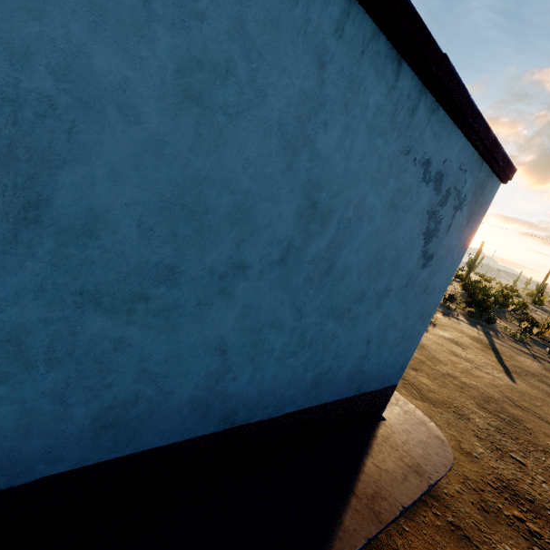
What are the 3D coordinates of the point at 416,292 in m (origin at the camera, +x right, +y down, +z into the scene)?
(2.23, 0.28, 4.62)

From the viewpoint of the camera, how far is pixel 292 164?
7.74ft

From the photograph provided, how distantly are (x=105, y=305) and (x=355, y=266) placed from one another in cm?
256

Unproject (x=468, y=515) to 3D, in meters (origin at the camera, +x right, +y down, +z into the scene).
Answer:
(2.86, 3.54, 4.34)

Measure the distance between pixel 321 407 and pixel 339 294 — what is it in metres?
1.91

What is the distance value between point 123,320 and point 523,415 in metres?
11.1

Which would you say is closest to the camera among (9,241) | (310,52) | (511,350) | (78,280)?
(9,241)

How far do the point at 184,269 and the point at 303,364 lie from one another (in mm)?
2087

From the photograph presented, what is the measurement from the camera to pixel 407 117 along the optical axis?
115 inches

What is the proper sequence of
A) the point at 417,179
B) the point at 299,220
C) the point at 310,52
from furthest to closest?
1. the point at 417,179
2. the point at 299,220
3. the point at 310,52

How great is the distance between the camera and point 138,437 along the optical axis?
8.32 ft

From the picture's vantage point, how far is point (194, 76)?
1.72 m

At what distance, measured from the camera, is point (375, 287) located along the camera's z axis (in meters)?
3.85

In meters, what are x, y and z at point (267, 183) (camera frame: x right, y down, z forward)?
(-0.06, -0.72, 2.29)

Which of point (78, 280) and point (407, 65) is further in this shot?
point (407, 65)

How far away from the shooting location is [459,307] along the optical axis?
2424 cm

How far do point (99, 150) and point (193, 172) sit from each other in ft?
1.80

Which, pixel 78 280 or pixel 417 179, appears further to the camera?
pixel 417 179

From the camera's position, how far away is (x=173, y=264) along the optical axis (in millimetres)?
2104

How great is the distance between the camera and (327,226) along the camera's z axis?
113 inches

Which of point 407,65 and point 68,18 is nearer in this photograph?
point 68,18

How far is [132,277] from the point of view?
6.45ft

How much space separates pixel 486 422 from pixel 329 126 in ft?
27.5
